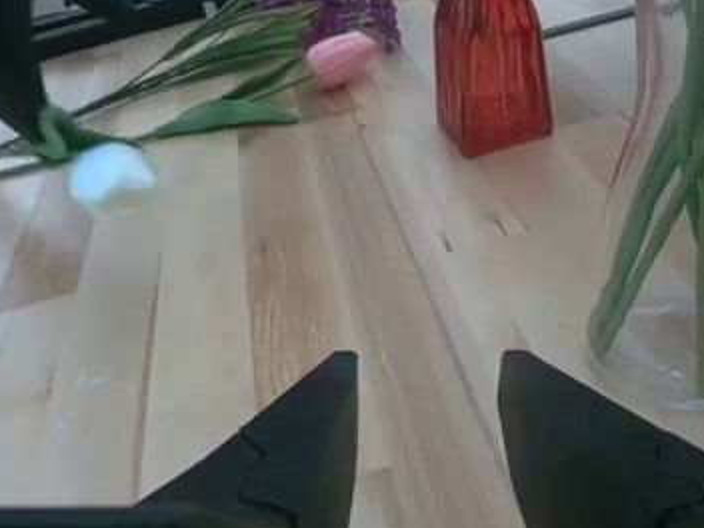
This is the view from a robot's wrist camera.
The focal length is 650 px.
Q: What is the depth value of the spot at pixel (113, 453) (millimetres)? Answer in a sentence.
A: The spot at pixel (113, 453) sits about 243 millimeters away.
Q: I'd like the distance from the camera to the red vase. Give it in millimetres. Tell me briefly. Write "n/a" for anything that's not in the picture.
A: Maybe 321 millimeters.
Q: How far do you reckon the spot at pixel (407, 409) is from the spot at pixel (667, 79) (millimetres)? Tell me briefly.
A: Roughly 134 millimeters in a straight line.
